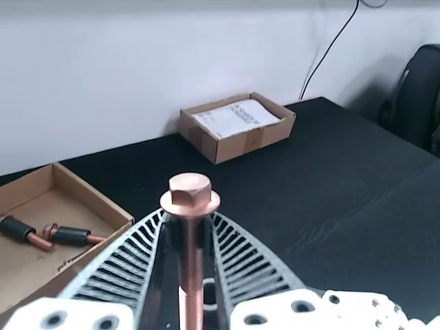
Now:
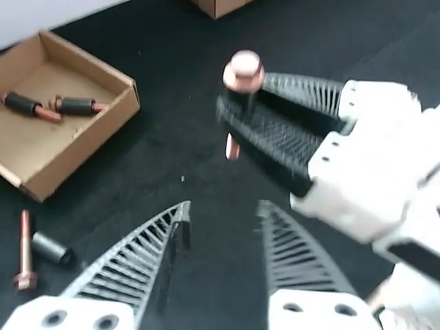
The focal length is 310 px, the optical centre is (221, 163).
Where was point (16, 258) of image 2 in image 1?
out of view
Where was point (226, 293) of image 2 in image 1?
out of view
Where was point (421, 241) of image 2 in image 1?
out of view
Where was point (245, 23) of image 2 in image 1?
[242, 170]
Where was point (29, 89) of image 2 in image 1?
[27, 214]
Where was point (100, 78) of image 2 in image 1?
[101, 210]
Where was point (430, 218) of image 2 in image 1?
out of view
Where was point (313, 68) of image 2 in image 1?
[305, 217]
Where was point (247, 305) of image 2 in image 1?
out of view
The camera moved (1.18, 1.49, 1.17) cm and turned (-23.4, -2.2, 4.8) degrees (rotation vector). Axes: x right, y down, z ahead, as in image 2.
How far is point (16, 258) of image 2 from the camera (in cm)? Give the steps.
Match in image 1: out of view, so can't triangulate
Depth ≈ 32.0 cm
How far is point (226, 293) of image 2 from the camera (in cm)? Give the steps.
Match in image 1: out of view, so can't triangulate
Depth ≈ 28.8 cm
